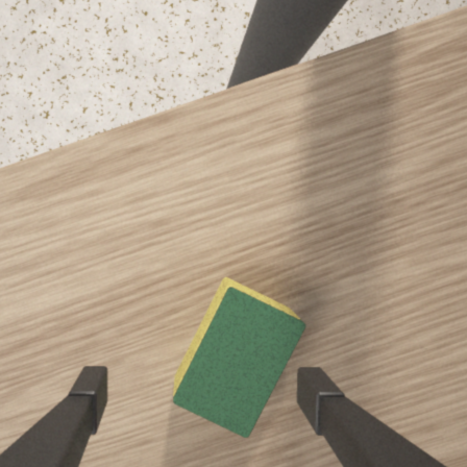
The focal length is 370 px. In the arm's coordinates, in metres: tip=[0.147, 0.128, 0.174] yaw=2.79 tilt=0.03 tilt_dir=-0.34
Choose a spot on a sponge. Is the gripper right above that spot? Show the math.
Sponge: pixel (237, 358)
Spot straight below the gripper: (194, 292)
Offset right in the image: about 0.029 m
Offset up in the image: about -0.034 m
Image right, in the arm's axes = (cos(yaw), sin(yaw)) = (cos(2.79), sin(2.79)) = (-0.939, 0.344)
Image up, in the arm's axes = (-sin(yaw), cos(yaw)) = (-0.344, -0.939)
Move = offset right * image right + offset up * image up = 0.029 * (-0.939, 0.344) + (-0.034) * (-0.344, -0.939) = (-0.016, 0.042) m
Target = tip + move = (0.147, 0.128) + (-0.016, 0.042) = (0.131, 0.170) m
Distance to move = sqrt((-0.016)^2 + 0.042^2) = 0.045 m
Lined up (within 0.02 m)? 0.045 >= 0.02, so no
